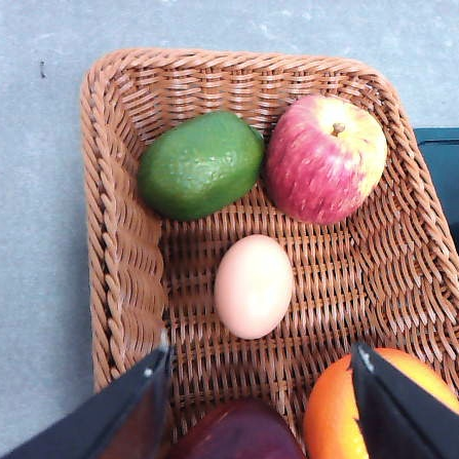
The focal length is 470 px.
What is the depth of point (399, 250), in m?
0.289
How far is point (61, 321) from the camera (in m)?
0.265
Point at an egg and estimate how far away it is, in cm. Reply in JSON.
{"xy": [253, 287], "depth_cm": 24.7}
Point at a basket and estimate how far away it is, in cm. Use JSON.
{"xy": [120, 258], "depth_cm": 22.5}
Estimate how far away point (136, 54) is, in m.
0.274
